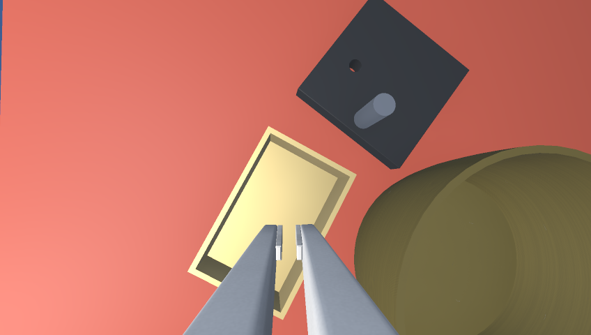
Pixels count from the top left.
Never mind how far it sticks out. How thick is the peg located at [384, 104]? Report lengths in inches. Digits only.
0.6
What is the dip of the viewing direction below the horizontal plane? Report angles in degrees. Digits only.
83
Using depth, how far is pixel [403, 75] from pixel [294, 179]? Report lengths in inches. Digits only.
5.3
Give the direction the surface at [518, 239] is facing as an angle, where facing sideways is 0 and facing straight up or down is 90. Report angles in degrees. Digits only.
13
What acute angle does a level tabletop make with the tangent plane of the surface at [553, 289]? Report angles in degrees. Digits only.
82
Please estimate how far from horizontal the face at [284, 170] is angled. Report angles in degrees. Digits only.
0
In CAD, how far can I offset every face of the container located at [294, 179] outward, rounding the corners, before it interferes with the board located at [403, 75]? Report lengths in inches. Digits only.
1.3
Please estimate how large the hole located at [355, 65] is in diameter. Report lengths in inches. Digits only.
0.5
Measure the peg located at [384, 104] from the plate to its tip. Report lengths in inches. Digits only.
1.7
